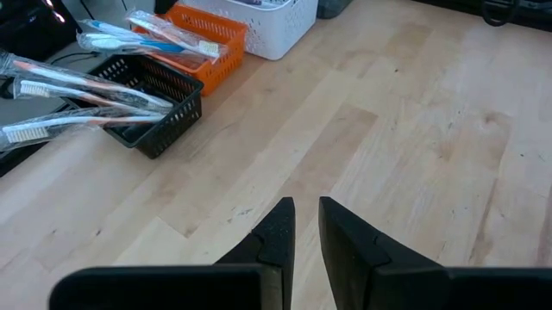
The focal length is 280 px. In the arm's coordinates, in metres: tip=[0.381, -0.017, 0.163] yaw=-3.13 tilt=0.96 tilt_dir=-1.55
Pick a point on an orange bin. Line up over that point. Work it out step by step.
Orange bin: pixel (222, 30)
Where the gripper would land: (293, 288)
Error right in the image ≈ -0.096 m
Error up in the image ≈ 0.342 m
Image right, in the arm's axes = (cos(yaw), sin(yaw)) = (cos(-3.13), sin(-3.13)) = (-1.000, -0.012)
Image up, in the arm's axes = (-sin(yaw), cos(yaw)) = (0.012, -1.000)
Move = error right · image right + error up · image up = -0.096 · (-1.000, -0.012) + 0.342 · (0.012, -1.000) = (0.100, -0.341) m
Target = tip + move = (0.381, -0.017) + (0.100, -0.341) = (0.481, -0.358) m
Length of the move = √(0.100² + (-0.341)²) = 0.355 m
Already lined up (within 0.02 m)? 0.355 ≥ 0.02, so no
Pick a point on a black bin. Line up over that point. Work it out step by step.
Black bin: pixel (133, 70)
Where the gripper would land: (293, 288)
Error right in the image ≈ -0.224 m
Error up in the image ≈ 0.285 m
Image right, in the arm's axes = (cos(yaw), sin(yaw)) = (cos(-3.13), sin(-3.13)) = (-1.000, -0.012)
Image up, in the arm's axes = (-sin(yaw), cos(yaw)) = (0.012, -1.000)
Move = error right · image right + error up · image up = -0.224 · (-1.000, -0.012) + 0.285 · (0.012, -1.000) = (0.227, -0.282) m
Target = tip + move = (0.381, -0.017) + (0.227, -0.282) = (0.608, -0.299) m
Length of the move = √(0.227² + (-0.282)²) = 0.362 m
Already lined up (within 0.02 m)? 0.362 ≥ 0.02, so no
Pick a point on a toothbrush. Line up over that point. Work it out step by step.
Toothbrush: pixel (35, 89)
Where the gripper would land: (293, 288)
Error right in the image ≈ -0.298 m
Error up in the image ≈ 0.203 m
Image right, in the arm's axes = (cos(yaw), sin(yaw)) = (cos(-3.13), sin(-3.13)) = (-1.000, -0.012)
Image up, in the arm's axes = (-sin(yaw), cos(yaw)) = (0.012, -1.000)
Move = error right · image right + error up · image up = -0.298 · (-1.000, -0.012) + 0.203 · (0.012, -1.000) = (0.300, -0.199) m
Target = tip + move = (0.381, -0.017) + (0.300, -0.199) = (0.681, -0.216) m
Length of the move = √(0.300² + (-0.199)²) = 0.360 m
Already lined up (within 0.02 m)? 0.360 ≥ 0.02, so no
